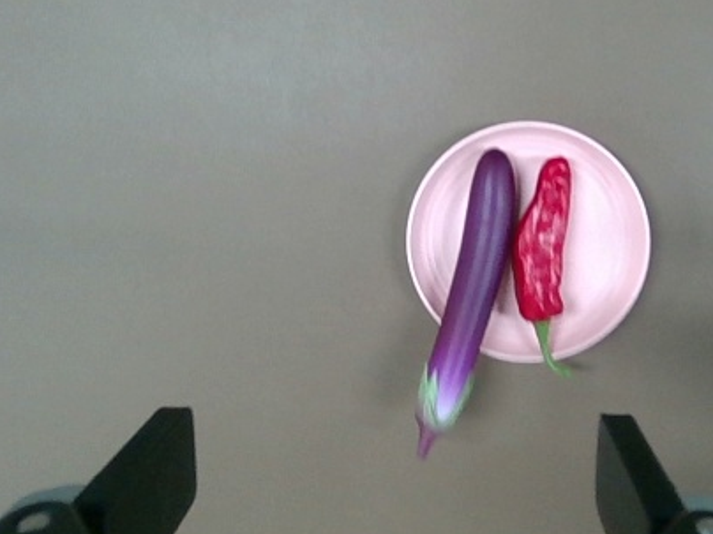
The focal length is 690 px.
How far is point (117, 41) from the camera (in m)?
0.606
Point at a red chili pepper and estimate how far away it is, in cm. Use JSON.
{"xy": [542, 231], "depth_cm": 53.7}
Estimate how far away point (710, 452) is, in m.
0.583
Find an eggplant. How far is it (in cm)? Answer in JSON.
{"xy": [491, 212], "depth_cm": 53.2}
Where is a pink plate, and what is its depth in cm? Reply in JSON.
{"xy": [607, 229], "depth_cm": 56.9}
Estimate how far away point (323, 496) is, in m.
0.622
